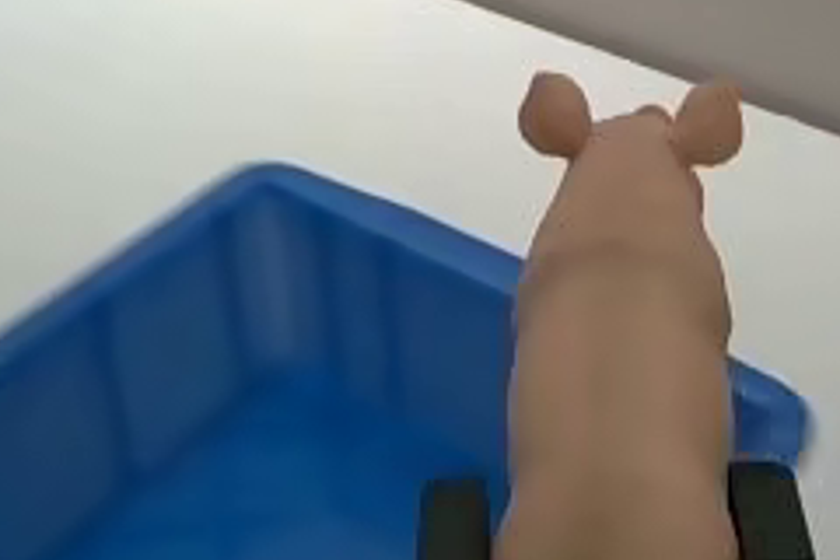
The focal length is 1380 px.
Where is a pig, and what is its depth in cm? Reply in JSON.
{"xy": [617, 540], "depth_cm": 15.6}
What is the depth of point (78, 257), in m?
0.473
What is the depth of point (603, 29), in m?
0.602
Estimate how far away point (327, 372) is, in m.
0.419
